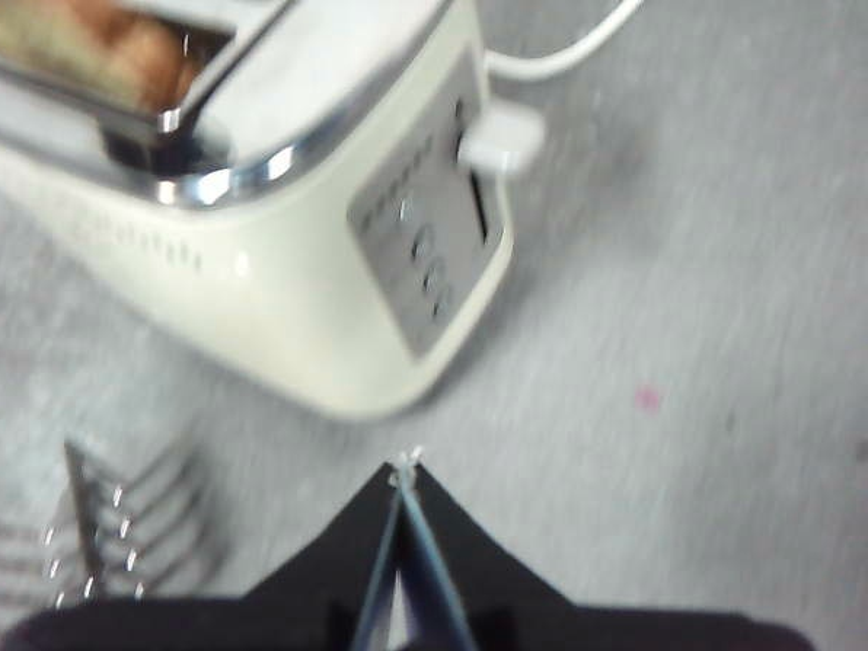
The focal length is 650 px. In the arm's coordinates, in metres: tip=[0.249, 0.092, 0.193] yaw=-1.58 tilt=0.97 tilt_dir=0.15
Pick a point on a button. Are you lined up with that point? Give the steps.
Button: at (424, 243)
Spot straight below the gripper: (506, 638)
Offset right in the image ≈ -0.011 m
Offset up in the image ≈ 0.128 m
Image right, in the arm's axes = (cos(yaw), sin(yaw)) = (cos(-1.58), sin(-1.58)) = (-0.009, -1.000)
Image up, in the arm's axes = (-sin(yaw), cos(yaw)) = (1.000, -0.009)
Move = offset right × image right + offset up × image up = -0.011 × (-0.009, -1.000) + 0.128 × (1.000, -0.009) = (0.128, 0.010) m
New position = tip + move = (0.249, 0.092) + (0.128, 0.010) = (0.377, 0.102) m
Length of the move = √(0.128² + 0.010²) = 0.128 m
Lined up (within 0.02 m)? 0.128 ≥ 0.02, so no
